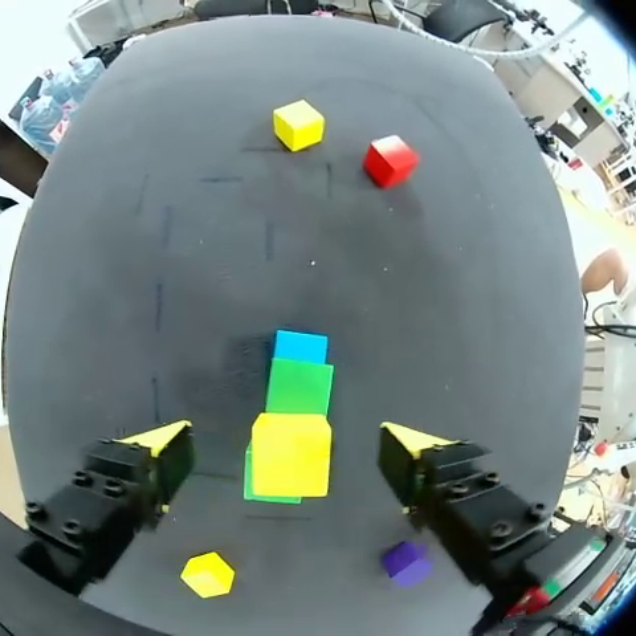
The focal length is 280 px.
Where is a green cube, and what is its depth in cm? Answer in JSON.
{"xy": [300, 384], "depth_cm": 13.2}
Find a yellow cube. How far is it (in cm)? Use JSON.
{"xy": [300, 125], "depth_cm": 17.9}
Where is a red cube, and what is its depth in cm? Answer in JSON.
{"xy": [391, 159], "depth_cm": 17.5}
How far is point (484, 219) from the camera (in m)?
0.203
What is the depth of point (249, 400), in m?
0.189
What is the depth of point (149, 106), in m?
0.221
